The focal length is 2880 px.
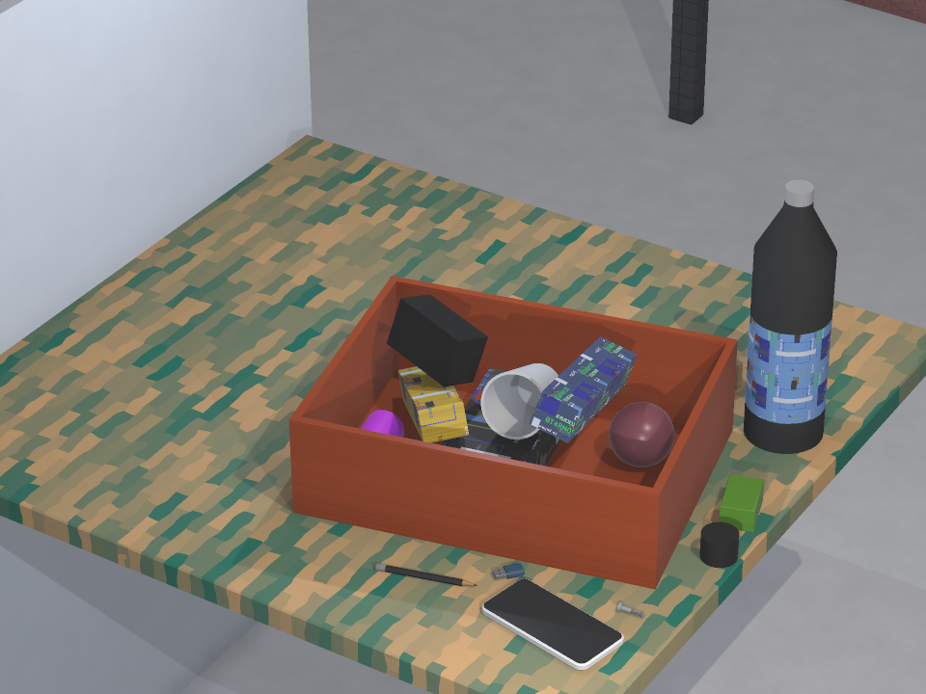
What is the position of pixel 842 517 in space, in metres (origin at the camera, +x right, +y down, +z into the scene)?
(0.555, 0.249, 4.213)

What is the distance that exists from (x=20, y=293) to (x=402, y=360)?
44.9cm

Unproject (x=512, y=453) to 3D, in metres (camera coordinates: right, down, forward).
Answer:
(0.052, 0.113, 3.041)

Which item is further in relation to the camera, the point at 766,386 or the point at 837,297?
the point at 837,297

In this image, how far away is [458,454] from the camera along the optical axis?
2.94m

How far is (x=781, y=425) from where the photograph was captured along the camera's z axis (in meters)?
3.12

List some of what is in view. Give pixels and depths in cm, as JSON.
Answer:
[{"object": "box", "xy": [583, 389], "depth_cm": 297.7}, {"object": "cylinder", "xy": [719, 545], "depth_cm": 295.6}]

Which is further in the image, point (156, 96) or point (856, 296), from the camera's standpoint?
point (856, 296)

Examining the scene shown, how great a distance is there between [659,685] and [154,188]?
1001 millimetres

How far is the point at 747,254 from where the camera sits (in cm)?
482.9

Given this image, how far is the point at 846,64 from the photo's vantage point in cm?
540.0

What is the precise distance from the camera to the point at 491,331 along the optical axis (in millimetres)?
3208

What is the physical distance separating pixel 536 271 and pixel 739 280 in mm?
243

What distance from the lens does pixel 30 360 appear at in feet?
10.84

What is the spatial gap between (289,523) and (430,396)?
202 millimetres

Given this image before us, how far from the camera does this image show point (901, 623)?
13.144ft

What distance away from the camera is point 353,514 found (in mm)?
3029

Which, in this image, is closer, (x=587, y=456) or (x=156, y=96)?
(x=587, y=456)
